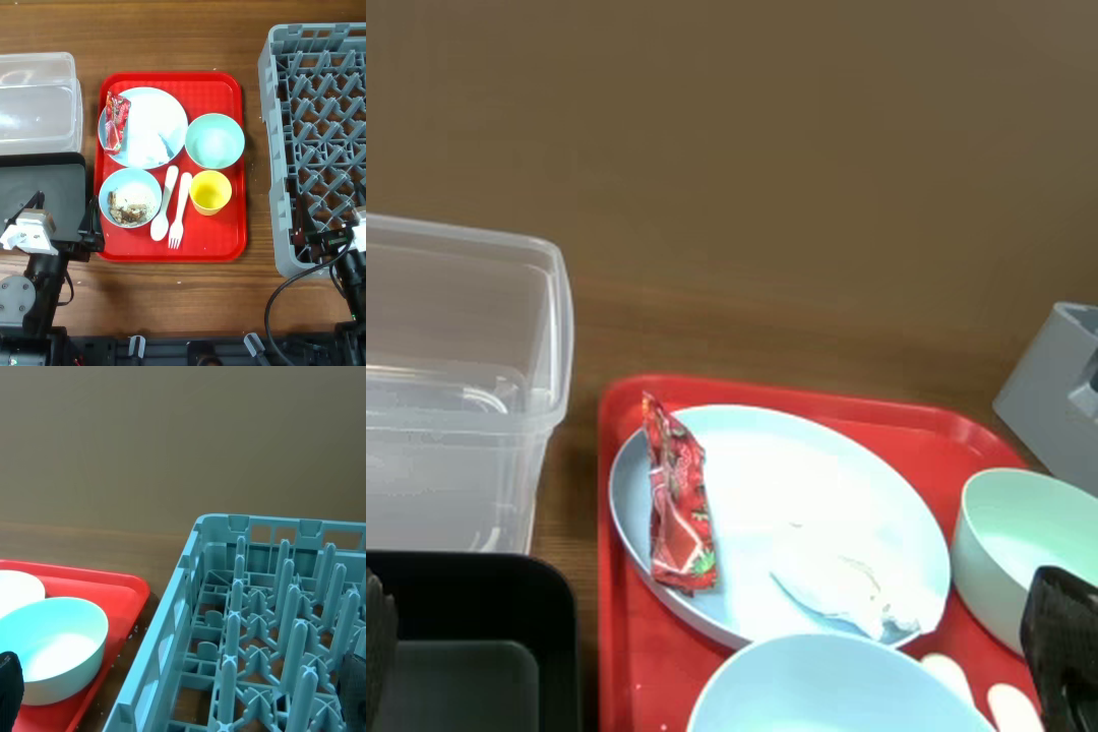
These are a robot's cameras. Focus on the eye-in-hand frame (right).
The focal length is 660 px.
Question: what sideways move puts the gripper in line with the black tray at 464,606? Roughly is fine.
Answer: Left 10 centimetres.

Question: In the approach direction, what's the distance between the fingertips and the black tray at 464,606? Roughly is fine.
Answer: Approx. 12 centimetres.

